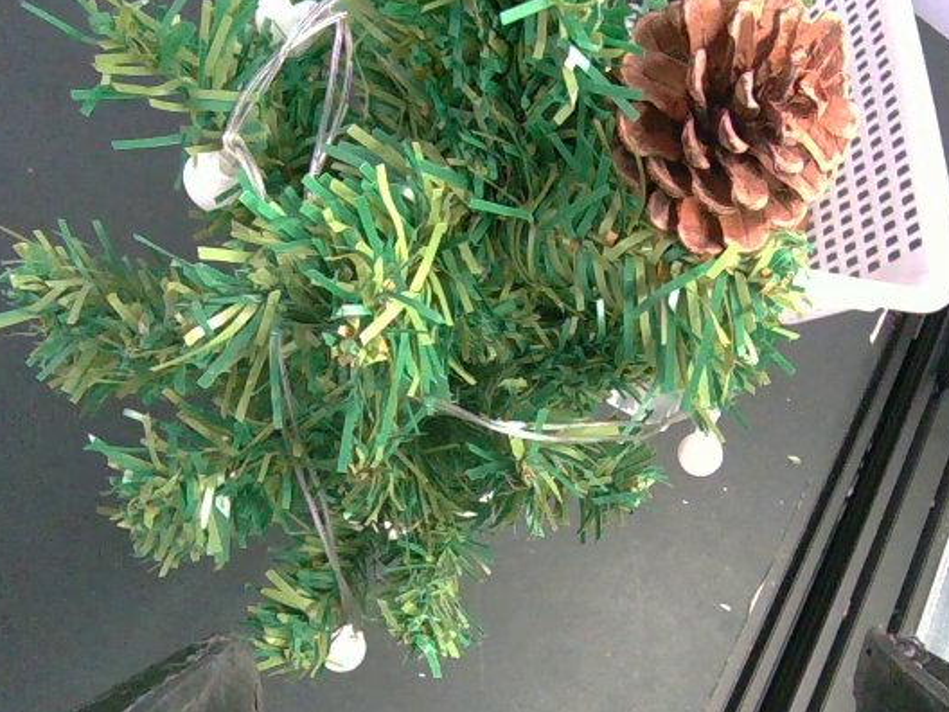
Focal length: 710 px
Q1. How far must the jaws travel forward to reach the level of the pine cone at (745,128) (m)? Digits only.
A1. 0.052

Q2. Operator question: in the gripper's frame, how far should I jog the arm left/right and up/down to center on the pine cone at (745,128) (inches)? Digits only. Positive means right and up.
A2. 1.1, 2.6

